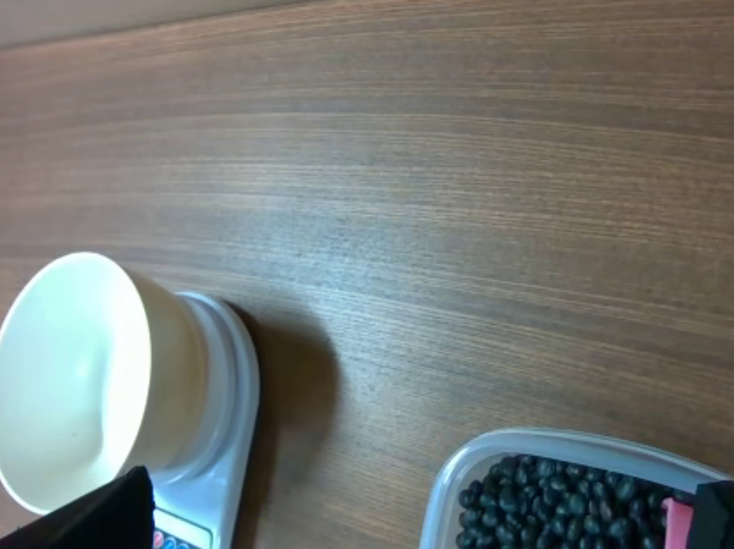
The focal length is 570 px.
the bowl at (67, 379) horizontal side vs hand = left
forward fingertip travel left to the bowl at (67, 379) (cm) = 28.6
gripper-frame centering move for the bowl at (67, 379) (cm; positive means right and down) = [-27.3, 16.0]
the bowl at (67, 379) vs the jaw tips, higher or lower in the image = higher
